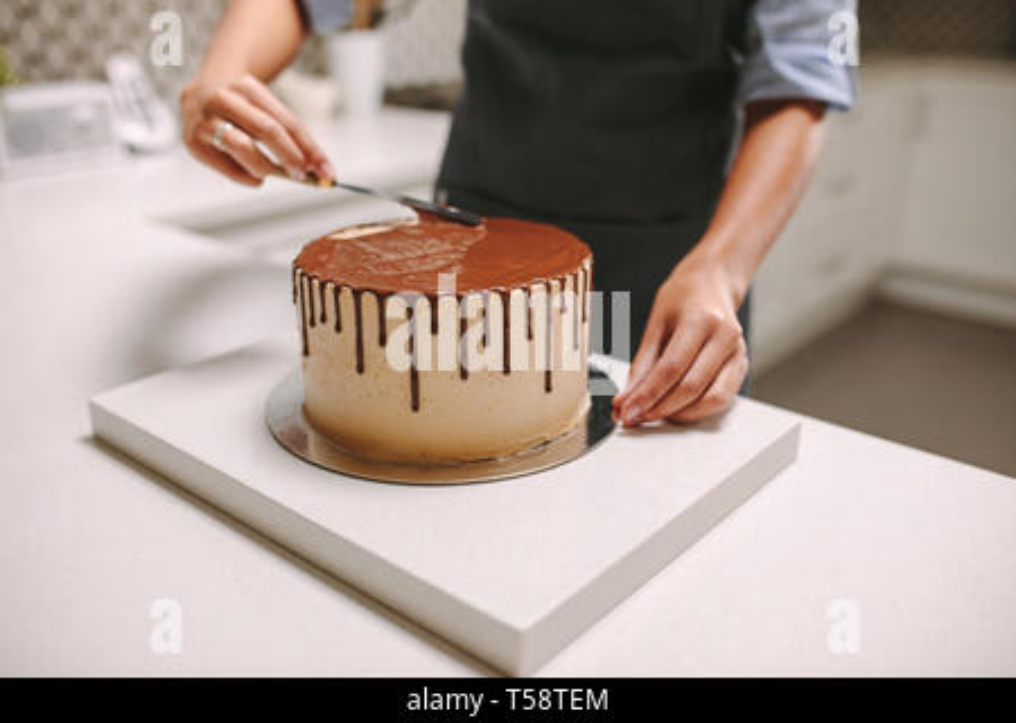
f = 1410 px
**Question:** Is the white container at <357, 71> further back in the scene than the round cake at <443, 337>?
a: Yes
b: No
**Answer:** a

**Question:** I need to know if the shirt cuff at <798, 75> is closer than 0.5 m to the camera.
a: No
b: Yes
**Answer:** a

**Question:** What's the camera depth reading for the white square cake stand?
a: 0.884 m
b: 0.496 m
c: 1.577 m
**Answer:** a

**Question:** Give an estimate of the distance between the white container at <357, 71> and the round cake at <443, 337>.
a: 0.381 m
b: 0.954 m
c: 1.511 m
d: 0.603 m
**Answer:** c

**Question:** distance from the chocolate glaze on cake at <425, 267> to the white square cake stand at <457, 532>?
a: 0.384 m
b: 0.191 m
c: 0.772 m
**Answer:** b

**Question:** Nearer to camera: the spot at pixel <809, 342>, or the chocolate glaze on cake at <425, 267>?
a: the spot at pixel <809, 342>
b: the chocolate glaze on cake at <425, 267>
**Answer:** b

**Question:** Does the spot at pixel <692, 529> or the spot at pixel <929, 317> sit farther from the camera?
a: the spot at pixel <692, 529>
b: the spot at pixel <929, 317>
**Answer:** b

